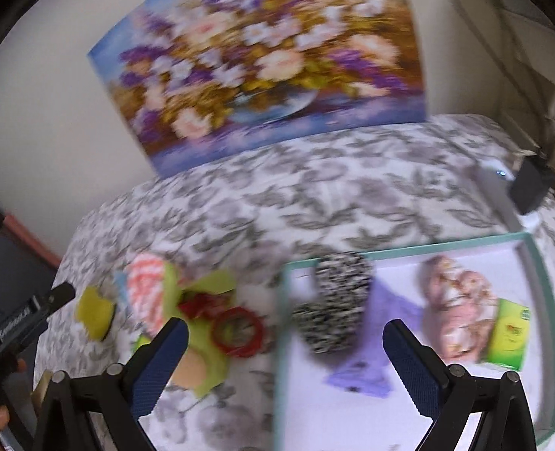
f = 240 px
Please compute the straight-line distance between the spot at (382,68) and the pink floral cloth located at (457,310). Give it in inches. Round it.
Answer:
15 inches.
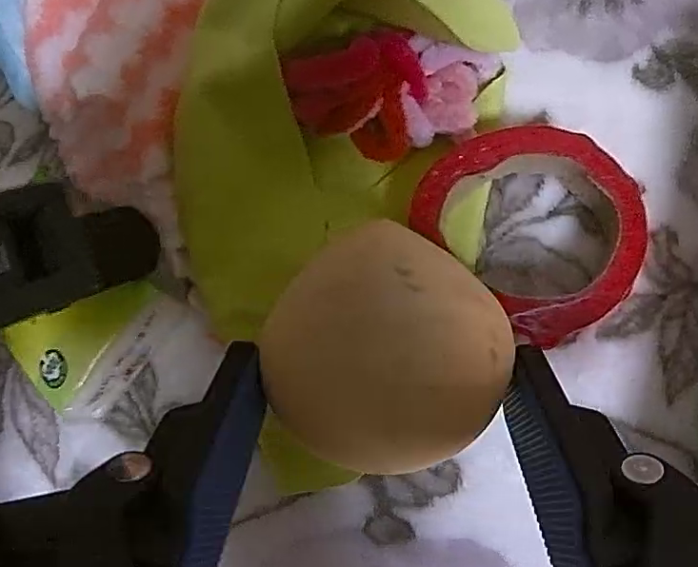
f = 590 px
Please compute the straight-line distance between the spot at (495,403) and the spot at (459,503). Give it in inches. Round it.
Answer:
2 inches.
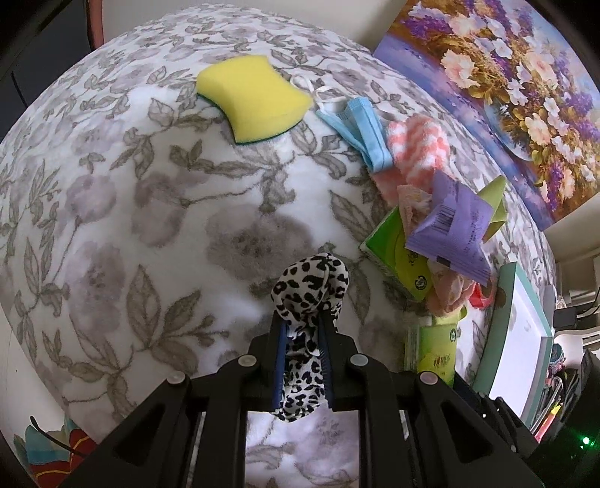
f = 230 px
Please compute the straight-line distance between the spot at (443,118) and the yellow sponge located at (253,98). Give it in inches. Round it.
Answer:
14 inches.
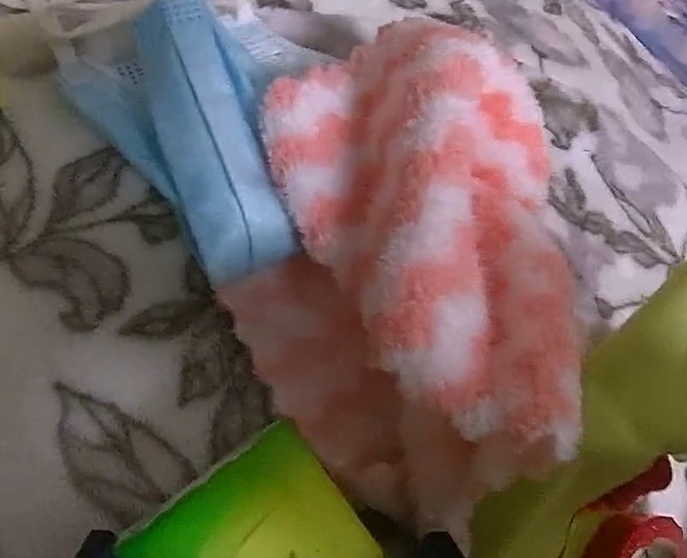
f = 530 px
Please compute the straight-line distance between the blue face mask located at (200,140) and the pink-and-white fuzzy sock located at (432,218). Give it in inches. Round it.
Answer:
2 inches.
